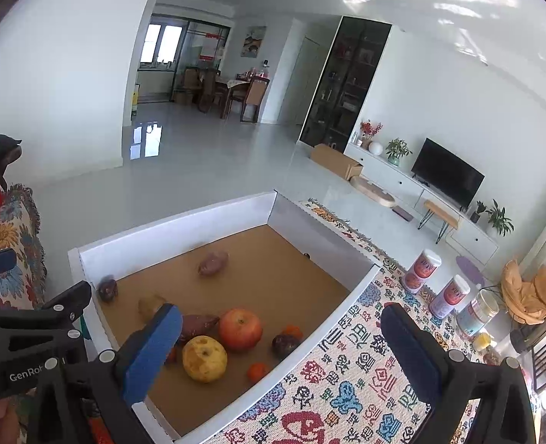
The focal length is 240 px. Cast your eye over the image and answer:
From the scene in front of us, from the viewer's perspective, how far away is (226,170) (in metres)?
2.136

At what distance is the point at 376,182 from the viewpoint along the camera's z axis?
9.217 feet

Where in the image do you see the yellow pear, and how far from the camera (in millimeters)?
[204,359], 252 millimeters

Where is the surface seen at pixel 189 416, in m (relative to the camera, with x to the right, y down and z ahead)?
(-0.113, 0.251, 0.216)

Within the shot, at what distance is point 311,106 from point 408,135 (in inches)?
59.38

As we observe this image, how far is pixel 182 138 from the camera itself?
2.602 m

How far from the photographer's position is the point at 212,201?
1.657 m

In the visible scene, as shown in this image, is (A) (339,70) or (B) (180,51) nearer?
(A) (339,70)

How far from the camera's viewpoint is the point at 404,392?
304 millimetres

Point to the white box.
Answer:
(169, 238)

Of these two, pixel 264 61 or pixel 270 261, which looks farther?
pixel 264 61

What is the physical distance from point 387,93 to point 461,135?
3.695ft

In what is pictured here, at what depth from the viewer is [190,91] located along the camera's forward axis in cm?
417.8

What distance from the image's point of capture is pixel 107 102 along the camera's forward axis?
1.277 m

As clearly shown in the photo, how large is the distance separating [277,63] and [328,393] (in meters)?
4.667

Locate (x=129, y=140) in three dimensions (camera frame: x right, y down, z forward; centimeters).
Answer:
(-164.4, -96.0, 222.7)

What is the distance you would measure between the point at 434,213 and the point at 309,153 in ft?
6.336

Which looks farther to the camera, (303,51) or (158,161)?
(303,51)

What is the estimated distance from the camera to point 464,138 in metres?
1.989
